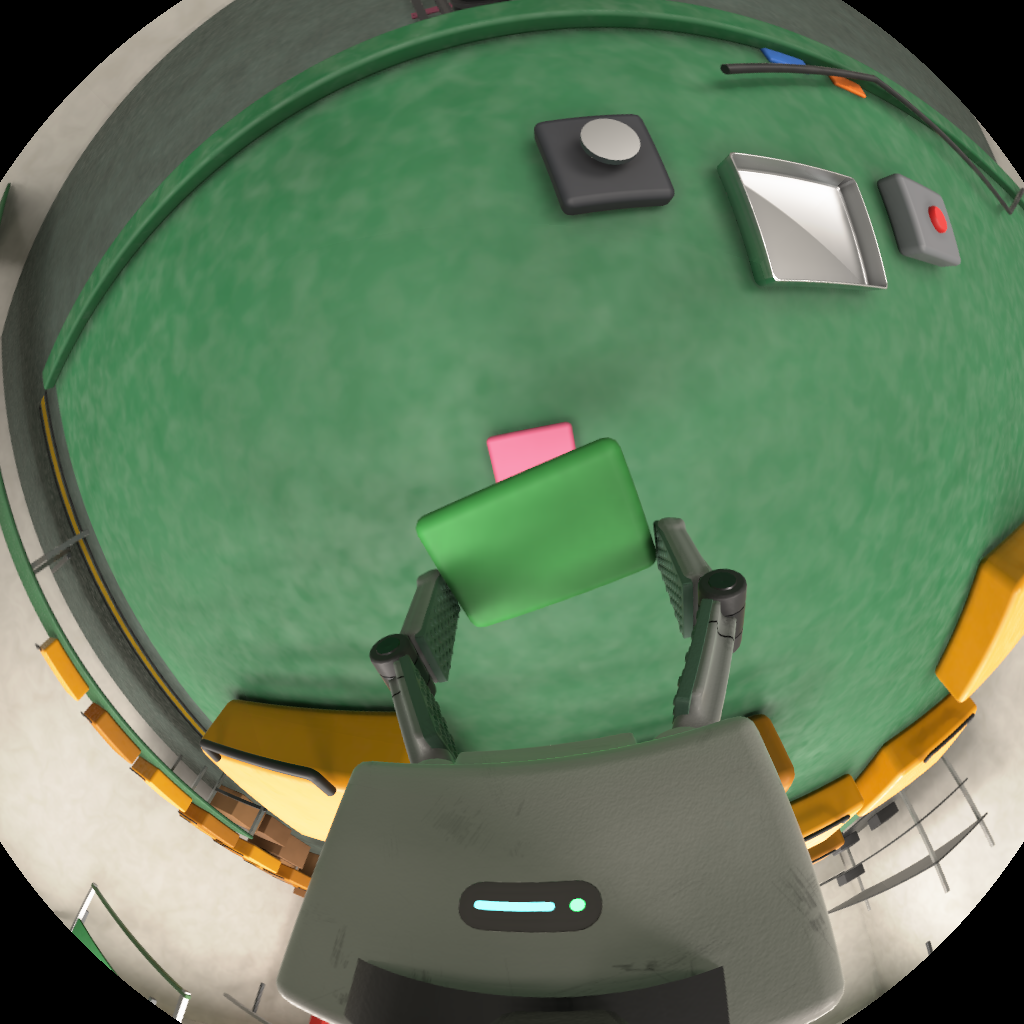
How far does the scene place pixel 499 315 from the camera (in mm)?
334

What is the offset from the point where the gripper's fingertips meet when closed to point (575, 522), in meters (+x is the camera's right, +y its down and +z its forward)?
(0.007, -0.024, -0.015)

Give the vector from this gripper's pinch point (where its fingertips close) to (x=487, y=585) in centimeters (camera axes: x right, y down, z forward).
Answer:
(-2.8, 0.3, -0.2)

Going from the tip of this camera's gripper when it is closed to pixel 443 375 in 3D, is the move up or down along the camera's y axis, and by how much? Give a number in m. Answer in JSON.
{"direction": "up", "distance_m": 0.170}

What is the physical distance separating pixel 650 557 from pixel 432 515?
91mm

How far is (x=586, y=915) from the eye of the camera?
0.025 m

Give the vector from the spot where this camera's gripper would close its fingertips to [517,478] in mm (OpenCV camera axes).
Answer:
(-15, -41, -17)

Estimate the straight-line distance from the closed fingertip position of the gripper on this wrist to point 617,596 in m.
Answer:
0.321

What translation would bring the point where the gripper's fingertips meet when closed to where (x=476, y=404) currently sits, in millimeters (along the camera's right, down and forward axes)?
(-54, -140, 215)

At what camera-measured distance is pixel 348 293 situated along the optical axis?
32.8 cm

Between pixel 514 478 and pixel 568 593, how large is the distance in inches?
2.14

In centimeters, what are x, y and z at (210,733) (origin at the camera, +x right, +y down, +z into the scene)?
(-65.9, 48.4, 50.3)

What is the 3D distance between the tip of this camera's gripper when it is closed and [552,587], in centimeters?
0.5

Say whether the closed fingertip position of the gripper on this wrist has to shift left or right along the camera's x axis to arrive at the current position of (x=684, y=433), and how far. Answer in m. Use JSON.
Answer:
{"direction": "right", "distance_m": 0.171}

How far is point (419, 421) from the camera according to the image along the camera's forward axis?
0.380 m

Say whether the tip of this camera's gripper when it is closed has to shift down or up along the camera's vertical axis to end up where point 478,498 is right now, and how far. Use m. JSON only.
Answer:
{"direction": "up", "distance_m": 0.033}

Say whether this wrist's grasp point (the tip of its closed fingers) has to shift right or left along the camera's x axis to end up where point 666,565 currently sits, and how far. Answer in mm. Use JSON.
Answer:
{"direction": "right", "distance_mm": 41}

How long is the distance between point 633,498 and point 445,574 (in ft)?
0.273

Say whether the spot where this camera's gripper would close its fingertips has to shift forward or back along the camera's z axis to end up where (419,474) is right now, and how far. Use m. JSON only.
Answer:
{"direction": "forward", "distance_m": 0.247}

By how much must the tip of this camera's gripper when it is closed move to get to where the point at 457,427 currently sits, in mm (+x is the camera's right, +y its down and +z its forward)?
(-75, -118, 225)
